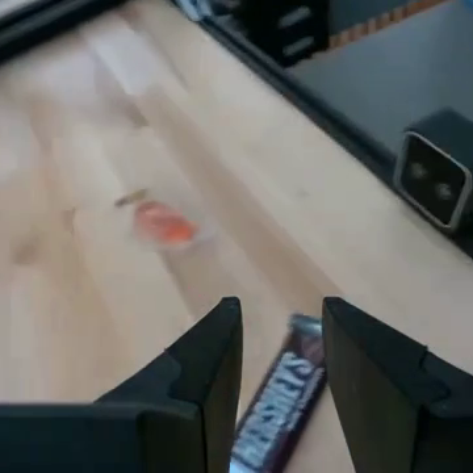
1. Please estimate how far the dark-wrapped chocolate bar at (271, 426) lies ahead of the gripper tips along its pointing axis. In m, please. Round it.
0.05 m.
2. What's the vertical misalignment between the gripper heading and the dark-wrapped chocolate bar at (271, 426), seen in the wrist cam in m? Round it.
0.09 m down.
